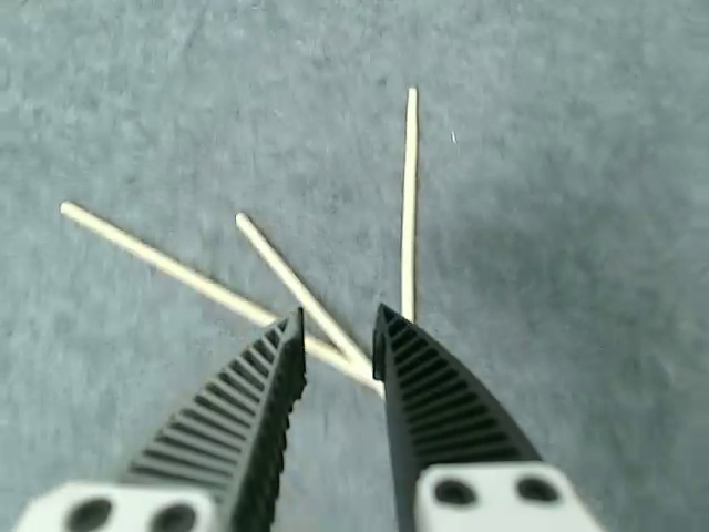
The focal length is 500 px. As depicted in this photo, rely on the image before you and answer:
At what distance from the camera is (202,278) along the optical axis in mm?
258

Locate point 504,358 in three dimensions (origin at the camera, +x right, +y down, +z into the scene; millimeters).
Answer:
(71, 43, 238)

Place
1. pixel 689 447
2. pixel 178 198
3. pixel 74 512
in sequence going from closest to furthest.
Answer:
pixel 74 512 < pixel 689 447 < pixel 178 198

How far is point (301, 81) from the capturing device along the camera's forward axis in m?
0.276

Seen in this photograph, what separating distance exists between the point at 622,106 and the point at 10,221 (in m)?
0.331

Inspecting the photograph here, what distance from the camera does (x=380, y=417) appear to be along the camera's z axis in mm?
237

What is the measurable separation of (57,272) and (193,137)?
0.102 m

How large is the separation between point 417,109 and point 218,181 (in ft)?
0.370

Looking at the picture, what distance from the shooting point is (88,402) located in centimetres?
25.2

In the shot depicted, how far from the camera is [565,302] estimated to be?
0.790ft

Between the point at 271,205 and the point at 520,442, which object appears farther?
the point at 271,205

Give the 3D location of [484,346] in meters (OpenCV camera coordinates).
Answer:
(0.062, 0.038, 0.240)

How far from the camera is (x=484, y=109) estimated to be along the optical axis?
26.3 cm

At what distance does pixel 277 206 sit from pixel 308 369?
8.6 cm

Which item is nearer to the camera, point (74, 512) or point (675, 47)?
point (74, 512)

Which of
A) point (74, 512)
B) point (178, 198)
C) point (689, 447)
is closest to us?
point (74, 512)

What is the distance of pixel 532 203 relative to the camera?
251mm

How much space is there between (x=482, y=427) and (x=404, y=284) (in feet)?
0.521

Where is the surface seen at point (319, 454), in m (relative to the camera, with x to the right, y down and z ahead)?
(-0.017, 0.088, 0.236)

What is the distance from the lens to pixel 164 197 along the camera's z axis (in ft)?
0.886

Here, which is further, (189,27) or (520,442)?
(189,27)

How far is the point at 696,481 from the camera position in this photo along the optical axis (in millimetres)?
221

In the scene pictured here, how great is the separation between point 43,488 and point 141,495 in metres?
0.225
